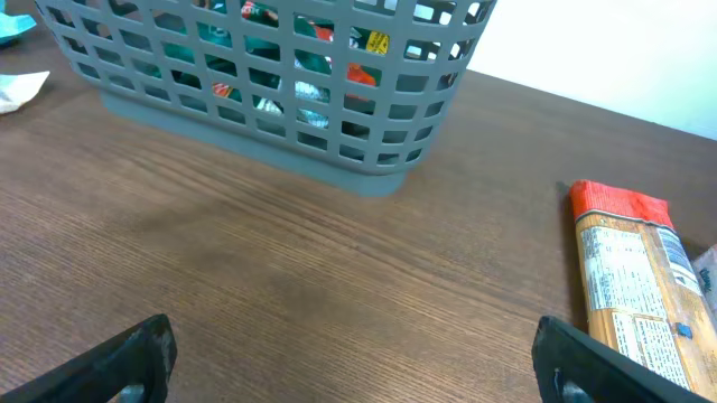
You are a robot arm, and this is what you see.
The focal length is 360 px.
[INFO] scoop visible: Nope.
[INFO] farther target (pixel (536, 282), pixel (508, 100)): Pixel (508, 100).
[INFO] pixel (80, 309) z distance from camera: 0.228 m.
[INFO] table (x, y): (335, 279)
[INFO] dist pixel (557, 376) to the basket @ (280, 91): 0.246 m.
